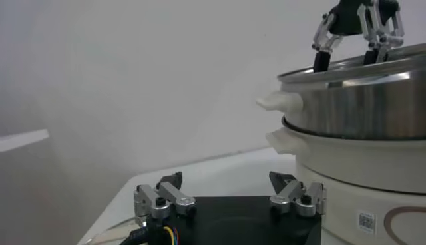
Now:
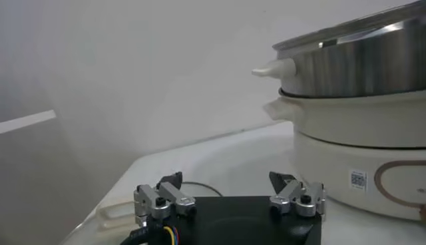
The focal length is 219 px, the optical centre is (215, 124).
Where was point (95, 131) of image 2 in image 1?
[89, 150]
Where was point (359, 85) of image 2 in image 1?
[365, 128]
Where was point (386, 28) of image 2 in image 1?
[394, 76]
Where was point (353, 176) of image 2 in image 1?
[362, 217]
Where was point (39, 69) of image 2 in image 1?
[35, 87]
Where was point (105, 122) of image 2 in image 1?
[100, 141]
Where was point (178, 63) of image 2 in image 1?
[177, 84]
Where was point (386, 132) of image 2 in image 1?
[395, 176]
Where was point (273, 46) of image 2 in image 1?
[278, 77]
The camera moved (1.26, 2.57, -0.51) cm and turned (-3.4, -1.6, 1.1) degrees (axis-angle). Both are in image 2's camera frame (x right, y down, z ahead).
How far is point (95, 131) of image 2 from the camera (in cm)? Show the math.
Match in image 1: (89, 150)
Lens distortion: small
With the camera's turn undone = (89, 150) rotated by (3.4, 1.6, -1.1) degrees = (98, 139)
Parallax in y = 139 - 131 = 8 px, too small to triangulate
Estimated depth: about 67.1 cm
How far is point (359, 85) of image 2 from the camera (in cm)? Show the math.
Match in image 1: (365, 128)
Lens distortion: small
With the camera's turn undone = (365, 128) rotated by (3.4, 1.6, -1.1) degrees = (374, 112)
Parallax in y = 112 - 85 = 27 px
Pixels from centre = 112 - 124 = -12 px
Depth = (focal length * move down - pixels from centre * move ahead) / parallax = (219 * 2.57 - (-12) * (-0.51)) / 27 = (562.83 - 6.12) / 27 = 556.71 / 27 = 20.6 cm
